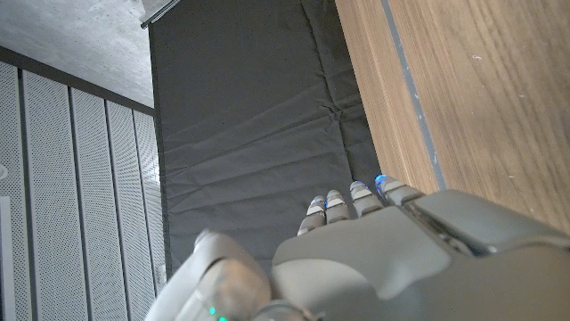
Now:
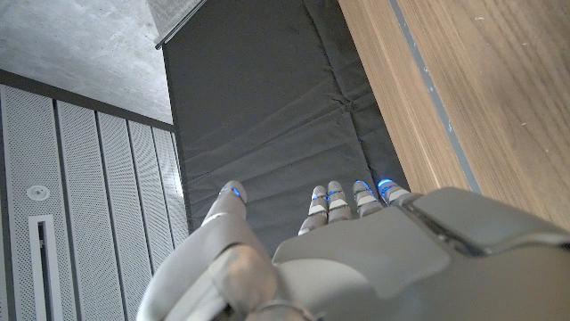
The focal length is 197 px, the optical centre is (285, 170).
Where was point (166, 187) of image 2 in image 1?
[144, 177]
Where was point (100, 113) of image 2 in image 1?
[74, 89]
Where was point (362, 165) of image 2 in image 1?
[346, 175]
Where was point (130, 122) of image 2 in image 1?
[108, 103]
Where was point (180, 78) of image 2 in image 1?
[165, 63]
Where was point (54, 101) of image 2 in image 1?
[20, 70]
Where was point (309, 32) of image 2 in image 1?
[304, 33]
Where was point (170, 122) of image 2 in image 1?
[153, 107]
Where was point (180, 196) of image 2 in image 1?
[158, 188]
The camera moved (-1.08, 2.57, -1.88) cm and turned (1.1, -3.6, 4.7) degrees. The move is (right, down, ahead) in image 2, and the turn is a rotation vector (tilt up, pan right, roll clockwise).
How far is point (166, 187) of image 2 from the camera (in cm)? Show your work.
In image 1: (144, 177)
Lens distortion: small
With the camera's turn undone = (144, 177) rotated by (-1.1, 3.6, -4.7) degrees = (163, 191)
Disparity in y = 191 - 187 = 4 px, too small to triangulate
Depth ≈ 160.7 cm
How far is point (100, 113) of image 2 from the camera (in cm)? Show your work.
In image 1: (74, 89)
Lens distortion: small, but non-square pixels can throw off triangulation
Depth ≈ 132.7 cm
